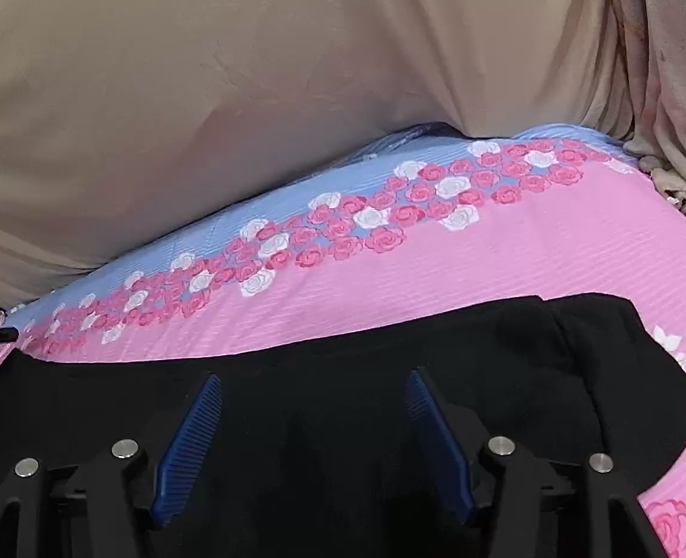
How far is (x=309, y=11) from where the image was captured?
0.30m

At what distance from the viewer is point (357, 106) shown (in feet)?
1.30

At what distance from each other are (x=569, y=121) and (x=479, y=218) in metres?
0.22

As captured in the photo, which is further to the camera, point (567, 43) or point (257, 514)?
point (567, 43)

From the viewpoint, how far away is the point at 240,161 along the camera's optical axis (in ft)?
1.36

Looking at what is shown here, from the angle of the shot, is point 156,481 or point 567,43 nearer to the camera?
point 156,481

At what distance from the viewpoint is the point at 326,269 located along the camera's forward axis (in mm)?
330

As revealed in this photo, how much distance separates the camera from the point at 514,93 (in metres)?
0.35

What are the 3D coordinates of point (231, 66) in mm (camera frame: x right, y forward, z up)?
(-112, 323, 222)

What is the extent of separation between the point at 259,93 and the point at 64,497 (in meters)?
0.39

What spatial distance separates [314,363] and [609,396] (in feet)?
0.57

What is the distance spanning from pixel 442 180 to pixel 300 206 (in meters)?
0.17

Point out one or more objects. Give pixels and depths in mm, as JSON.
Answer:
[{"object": "black pants", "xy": [345, 426], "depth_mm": 182}, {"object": "pink rose-print bedsheet", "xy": [434, 260], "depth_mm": 288}]

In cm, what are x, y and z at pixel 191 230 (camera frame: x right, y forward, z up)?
(-21.5, 48.9, 6.9)

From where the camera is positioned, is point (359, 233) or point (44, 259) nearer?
point (359, 233)

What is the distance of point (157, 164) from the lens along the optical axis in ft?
1.26

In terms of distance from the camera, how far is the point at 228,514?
0.15 meters

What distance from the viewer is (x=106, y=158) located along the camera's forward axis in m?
0.36
